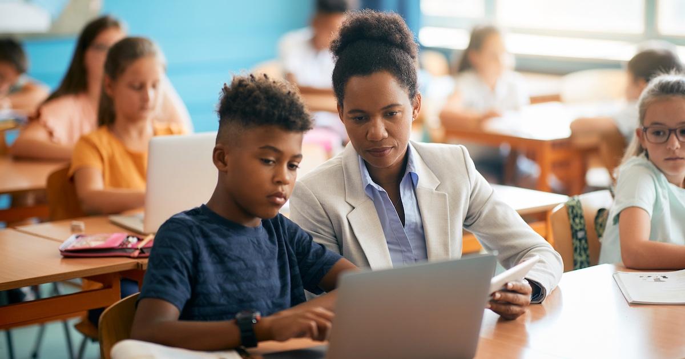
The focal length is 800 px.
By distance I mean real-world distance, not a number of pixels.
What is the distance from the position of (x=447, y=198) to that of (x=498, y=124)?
2848 millimetres

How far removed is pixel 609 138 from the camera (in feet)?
12.7

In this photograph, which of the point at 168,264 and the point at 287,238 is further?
the point at 287,238

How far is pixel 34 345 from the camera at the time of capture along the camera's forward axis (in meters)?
3.37

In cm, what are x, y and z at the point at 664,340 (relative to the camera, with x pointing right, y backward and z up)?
(57, -142, -28)

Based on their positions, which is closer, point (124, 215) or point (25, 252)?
point (25, 252)

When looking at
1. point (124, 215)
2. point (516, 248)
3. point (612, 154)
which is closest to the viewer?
point (516, 248)

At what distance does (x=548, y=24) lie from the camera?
624cm

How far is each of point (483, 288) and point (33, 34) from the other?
5.07m

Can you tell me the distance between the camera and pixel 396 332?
1186mm

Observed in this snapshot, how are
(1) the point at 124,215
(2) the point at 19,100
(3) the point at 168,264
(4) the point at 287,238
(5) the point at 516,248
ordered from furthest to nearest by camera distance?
(2) the point at 19,100, (1) the point at 124,215, (5) the point at 516,248, (4) the point at 287,238, (3) the point at 168,264

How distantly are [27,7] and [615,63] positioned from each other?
4.02 m

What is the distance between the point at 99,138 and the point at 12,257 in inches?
30.1

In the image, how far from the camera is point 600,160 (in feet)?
16.0

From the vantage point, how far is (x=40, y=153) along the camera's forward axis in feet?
11.1

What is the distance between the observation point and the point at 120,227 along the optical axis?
96.8 inches

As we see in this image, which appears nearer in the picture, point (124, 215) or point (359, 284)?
point (359, 284)

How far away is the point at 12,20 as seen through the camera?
17.8ft

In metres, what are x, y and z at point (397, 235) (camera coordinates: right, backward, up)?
(0.12, -1.79, -0.12)

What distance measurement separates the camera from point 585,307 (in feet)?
5.31

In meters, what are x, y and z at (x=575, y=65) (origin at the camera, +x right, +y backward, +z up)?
(1.69, -5.84, 0.83)

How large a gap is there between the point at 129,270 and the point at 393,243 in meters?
0.79

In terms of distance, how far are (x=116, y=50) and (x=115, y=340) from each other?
1.63 m
